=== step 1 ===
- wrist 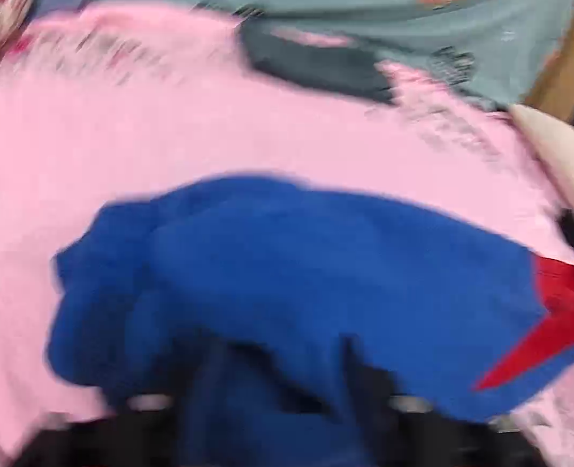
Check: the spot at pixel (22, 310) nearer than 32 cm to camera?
Yes
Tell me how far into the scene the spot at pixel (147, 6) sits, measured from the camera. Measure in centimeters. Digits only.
44
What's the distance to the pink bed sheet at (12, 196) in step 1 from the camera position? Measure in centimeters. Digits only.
19
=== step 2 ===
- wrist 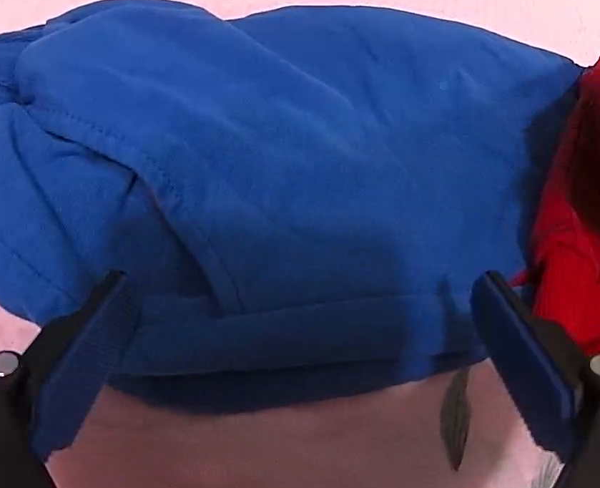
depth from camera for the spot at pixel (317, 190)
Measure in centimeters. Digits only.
16
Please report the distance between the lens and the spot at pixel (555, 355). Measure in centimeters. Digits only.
8
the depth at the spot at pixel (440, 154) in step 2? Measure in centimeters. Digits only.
19
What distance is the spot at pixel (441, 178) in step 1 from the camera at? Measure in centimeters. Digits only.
40
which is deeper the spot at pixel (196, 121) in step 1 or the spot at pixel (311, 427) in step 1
spot at pixel (196, 121) in step 1
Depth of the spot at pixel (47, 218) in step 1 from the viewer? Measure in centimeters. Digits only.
19
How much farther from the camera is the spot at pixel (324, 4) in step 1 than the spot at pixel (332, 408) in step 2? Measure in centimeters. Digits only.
40
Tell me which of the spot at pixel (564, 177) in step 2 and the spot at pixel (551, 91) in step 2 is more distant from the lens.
spot at pixel (551, 91) in step 2
